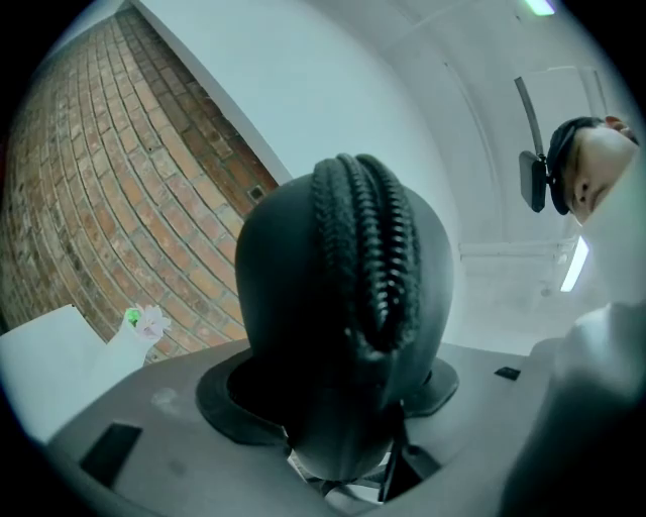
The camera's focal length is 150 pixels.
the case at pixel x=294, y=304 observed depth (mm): 63
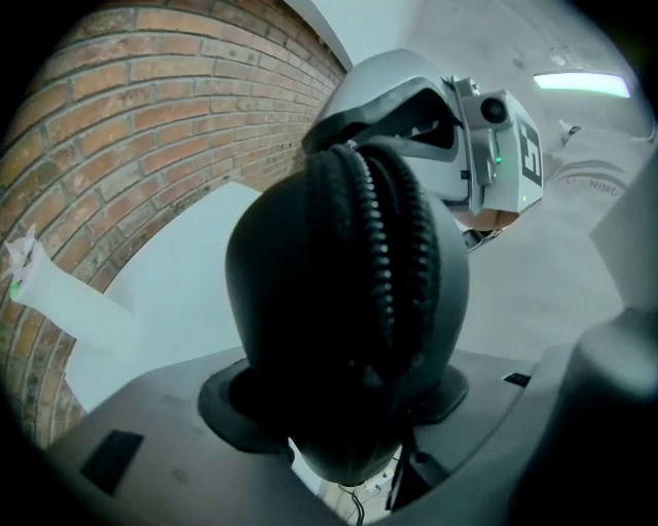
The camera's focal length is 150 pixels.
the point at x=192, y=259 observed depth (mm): 294
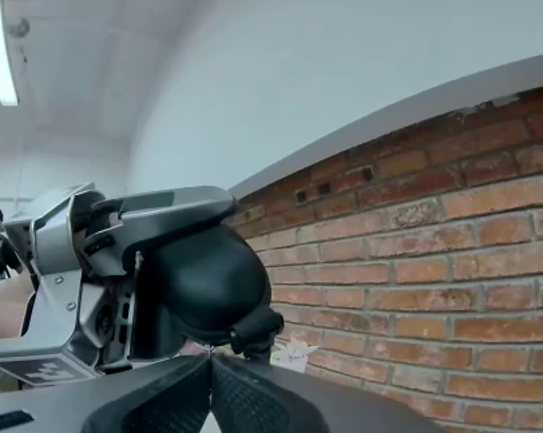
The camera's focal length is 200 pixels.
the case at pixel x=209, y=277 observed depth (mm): 101
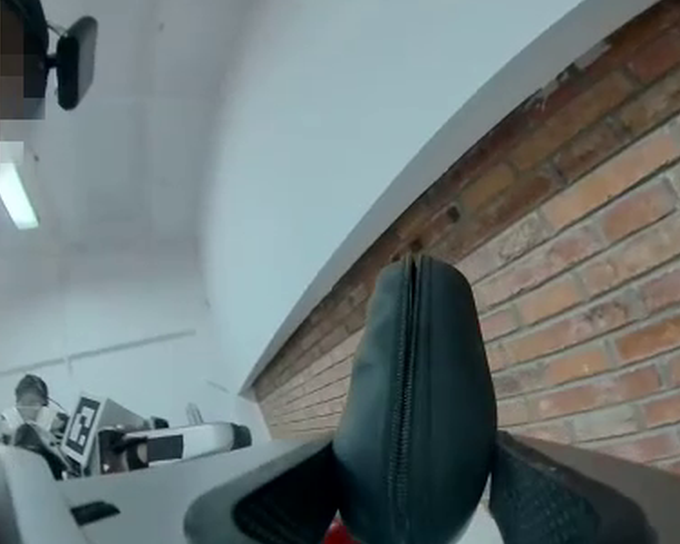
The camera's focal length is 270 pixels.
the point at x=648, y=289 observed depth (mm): 219
